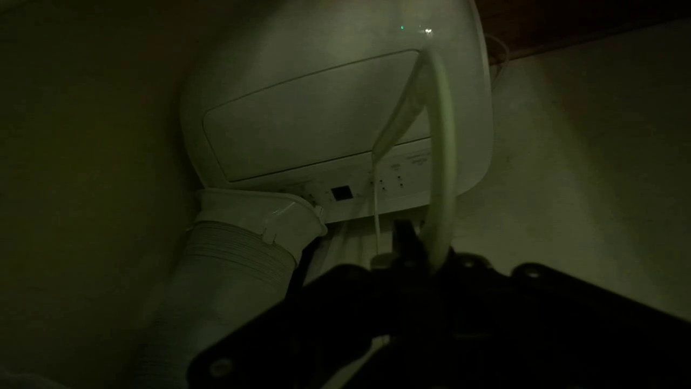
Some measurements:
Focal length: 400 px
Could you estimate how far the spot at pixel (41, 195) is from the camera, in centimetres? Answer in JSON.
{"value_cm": 39.1}

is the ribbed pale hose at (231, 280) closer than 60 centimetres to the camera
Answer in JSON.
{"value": true}

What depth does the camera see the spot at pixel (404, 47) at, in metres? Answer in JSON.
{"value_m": 0.432}

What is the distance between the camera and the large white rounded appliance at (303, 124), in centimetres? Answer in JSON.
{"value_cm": 49.3}

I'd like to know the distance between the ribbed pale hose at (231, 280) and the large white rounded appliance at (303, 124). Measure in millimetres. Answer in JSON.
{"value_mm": 211}

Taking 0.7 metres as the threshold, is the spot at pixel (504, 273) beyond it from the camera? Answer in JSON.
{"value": false}

